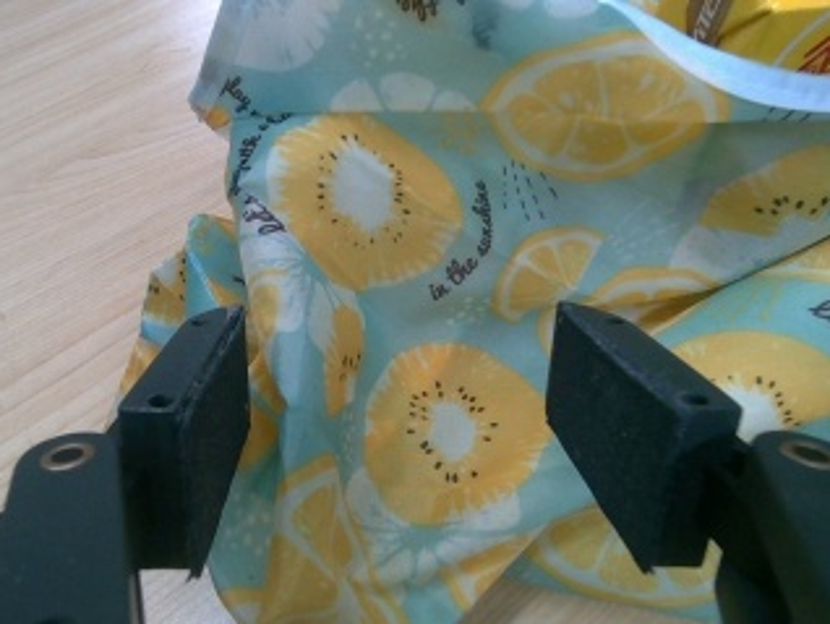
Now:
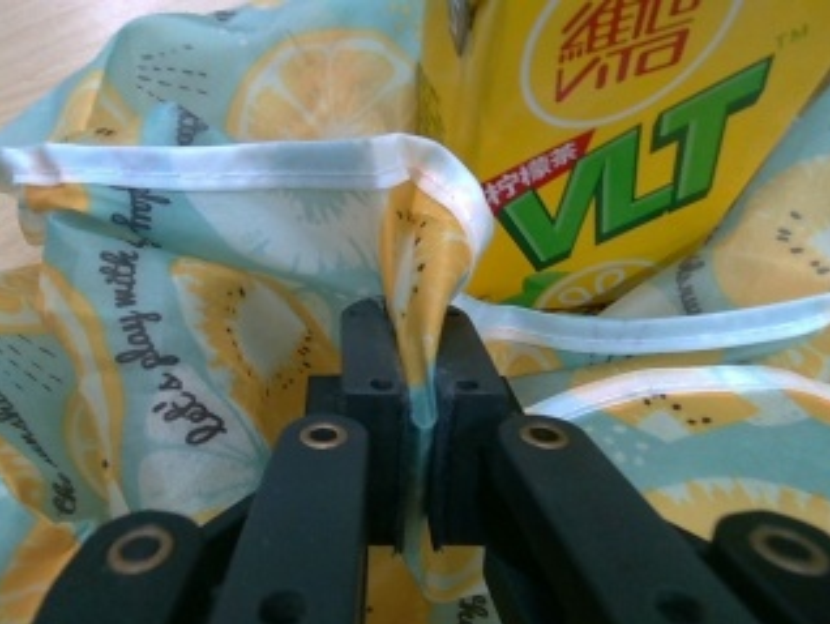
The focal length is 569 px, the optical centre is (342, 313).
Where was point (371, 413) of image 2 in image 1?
on the gripper
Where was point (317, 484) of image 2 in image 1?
on the gripper
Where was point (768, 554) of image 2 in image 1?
on the gripper
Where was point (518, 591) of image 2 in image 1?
on the gripper
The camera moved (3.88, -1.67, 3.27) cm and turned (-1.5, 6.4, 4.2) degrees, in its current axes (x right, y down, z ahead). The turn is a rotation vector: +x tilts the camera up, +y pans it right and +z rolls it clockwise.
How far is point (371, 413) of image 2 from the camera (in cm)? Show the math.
Same point in image 1: it moves with the camera, so can't triangulate
Depth by eye ≈ 7.8 cm
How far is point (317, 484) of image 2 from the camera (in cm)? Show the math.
Same point in image 1: it moves with the camera, so can't triangulate
Depth by eye ≈ 6.2 cm
